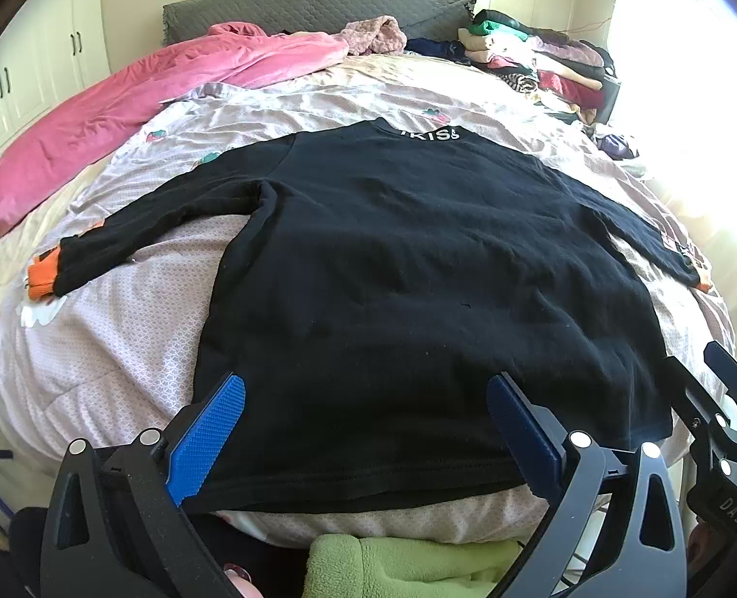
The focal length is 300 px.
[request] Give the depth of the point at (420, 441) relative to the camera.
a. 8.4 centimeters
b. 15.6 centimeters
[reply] b
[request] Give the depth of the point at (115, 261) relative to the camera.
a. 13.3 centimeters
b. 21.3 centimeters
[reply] b
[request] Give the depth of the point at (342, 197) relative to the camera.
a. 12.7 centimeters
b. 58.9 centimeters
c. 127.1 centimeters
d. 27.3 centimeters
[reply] d
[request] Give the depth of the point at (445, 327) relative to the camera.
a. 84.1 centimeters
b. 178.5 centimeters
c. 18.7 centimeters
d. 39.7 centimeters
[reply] c
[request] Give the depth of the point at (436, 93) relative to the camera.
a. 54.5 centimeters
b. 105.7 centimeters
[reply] a
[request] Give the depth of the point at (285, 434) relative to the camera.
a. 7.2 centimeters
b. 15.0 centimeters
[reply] b
